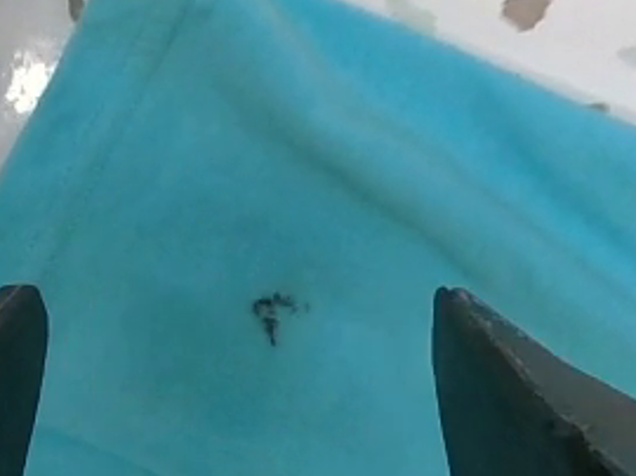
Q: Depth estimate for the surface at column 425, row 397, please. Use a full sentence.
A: The camera depth at the surface at column 425, row 397 is 21.3 centimetres.
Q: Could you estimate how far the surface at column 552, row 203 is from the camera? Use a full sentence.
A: From the lens, the surface at column 552, row 203 is about 21.1 centimetres away.
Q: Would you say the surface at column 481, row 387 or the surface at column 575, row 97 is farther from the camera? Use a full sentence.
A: Checking the surface at column 481, row 387 against the surface at column 575, row 97, the farther from the camera turns out to be the surface at column 575, row 97.
